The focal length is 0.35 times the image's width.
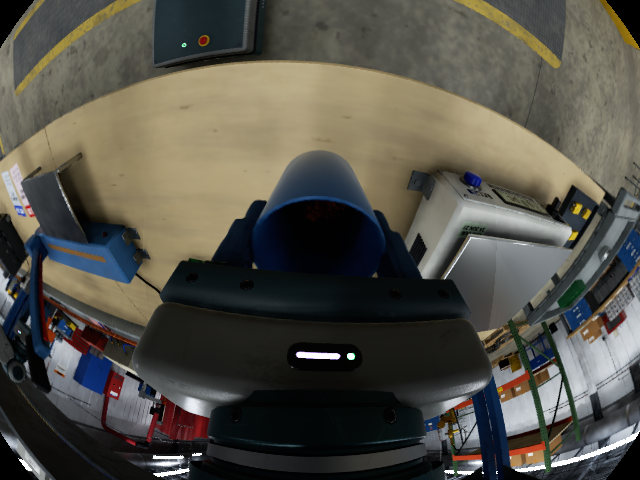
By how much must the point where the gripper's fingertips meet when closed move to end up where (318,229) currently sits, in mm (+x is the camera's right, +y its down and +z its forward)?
(1, 8, 24)

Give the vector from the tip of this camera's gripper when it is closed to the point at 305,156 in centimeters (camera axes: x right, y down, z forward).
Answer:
(-0.8, -4.3, -1.0)

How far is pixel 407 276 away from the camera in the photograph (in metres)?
0.100

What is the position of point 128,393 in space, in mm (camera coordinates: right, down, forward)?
(-6688, 5361, 4456)

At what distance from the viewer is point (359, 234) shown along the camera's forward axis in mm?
157

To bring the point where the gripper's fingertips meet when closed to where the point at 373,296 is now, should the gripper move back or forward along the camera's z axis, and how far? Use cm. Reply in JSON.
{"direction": "back", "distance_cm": 9.1}

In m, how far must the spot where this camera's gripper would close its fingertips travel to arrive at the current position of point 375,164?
0.139

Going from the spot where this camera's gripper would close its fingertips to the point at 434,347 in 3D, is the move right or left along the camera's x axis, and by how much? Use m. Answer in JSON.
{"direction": "right", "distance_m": 0.035}

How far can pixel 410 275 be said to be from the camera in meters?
0.101

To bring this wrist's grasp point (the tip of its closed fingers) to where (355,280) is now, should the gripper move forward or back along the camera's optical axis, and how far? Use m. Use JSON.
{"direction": "back", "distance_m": 0.085}

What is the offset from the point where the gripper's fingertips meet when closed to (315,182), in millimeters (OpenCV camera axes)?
(0, -11, -54)

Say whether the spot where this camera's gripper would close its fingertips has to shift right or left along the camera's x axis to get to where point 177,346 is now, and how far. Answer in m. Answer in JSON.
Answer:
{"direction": "left", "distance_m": 0.036}

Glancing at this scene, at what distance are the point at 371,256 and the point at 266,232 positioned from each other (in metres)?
0.068

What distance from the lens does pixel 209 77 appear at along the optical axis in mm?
182

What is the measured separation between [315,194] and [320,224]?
0.094m

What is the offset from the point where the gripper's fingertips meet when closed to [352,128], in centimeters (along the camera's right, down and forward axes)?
(3.8, -10.7, 6.6)

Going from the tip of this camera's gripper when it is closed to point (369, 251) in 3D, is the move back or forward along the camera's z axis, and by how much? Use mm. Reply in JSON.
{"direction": "back", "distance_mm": 25}

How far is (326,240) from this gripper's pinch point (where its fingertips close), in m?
0.024

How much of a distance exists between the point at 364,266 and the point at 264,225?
0.221 feet

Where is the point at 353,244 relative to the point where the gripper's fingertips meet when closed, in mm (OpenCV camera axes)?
(26, 20, -4)
